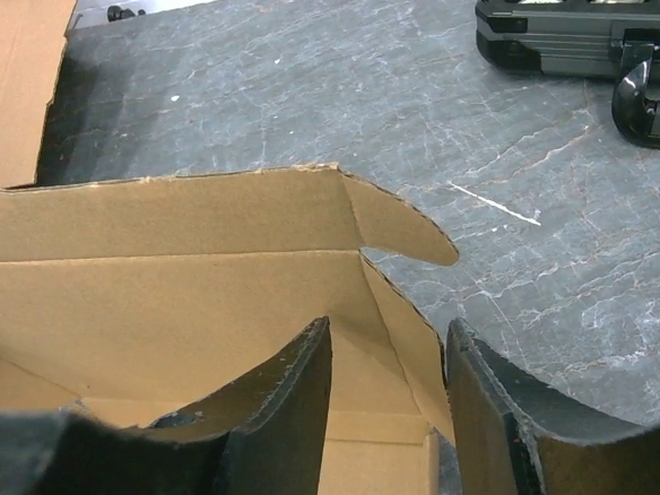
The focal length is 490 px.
If the box located at <171, 243> were slid sideways to the nearer side edge of the photo, which edge would it reach, left or right?
a: left b: right
Answer:
a
On a centred gripper, which side is a bumper pad against the box located at <171, 243> least needed, right or left?
a: right b: left
Answer:
a
